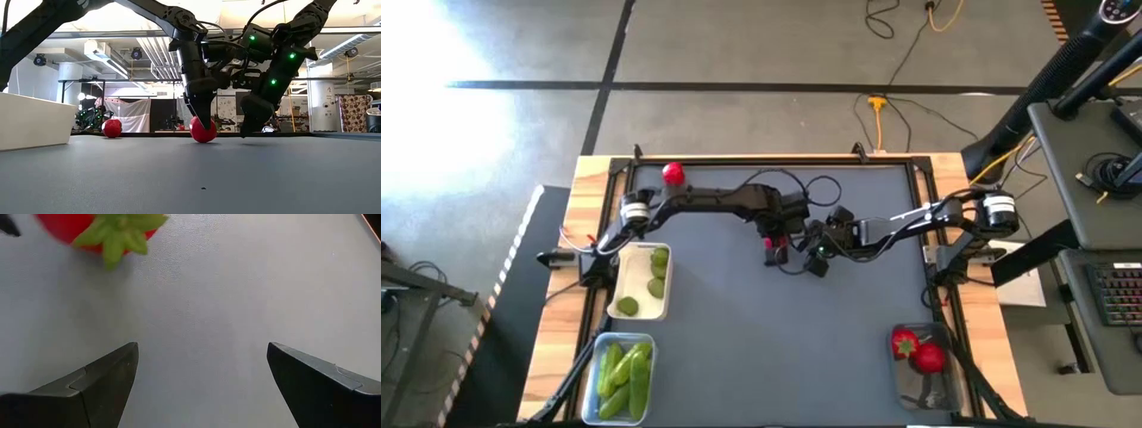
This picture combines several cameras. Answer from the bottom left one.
Distance of the tomato located at (101,228) relative to the spot at pixel (303,356)?
=> roughly 109 mm
Distance of the spot at pixel (352,228) relative to the spot at pixel (346,377)?
=> roughly 220 mm
Distance of the spot at pixel (287,295) relative to the spot at pixel (7,255)?
=> roughly 205 mm
Distance of the spot at pixel (203,279) relative to the spot at pixel (93,348)?
=> roughly 91 mm
Which is more close to camera, the tomato located at (101,228) or the spot at pixel (203,279)?
=> The tomato located at (101,228) is closer to the camera.
